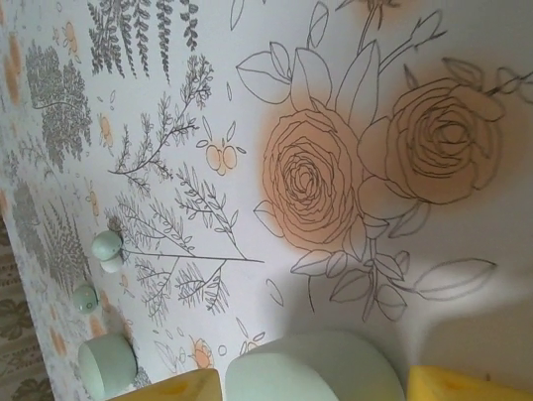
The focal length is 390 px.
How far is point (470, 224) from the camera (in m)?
0.08
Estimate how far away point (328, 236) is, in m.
0.11
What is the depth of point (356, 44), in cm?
9.1
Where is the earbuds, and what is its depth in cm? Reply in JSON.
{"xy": [85, 296], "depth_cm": 29.6}
